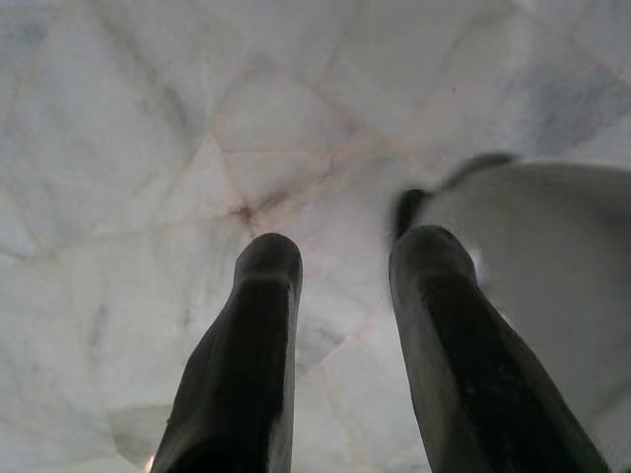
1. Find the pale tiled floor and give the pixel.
129,148
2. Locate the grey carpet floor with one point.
grey carpet floor not found
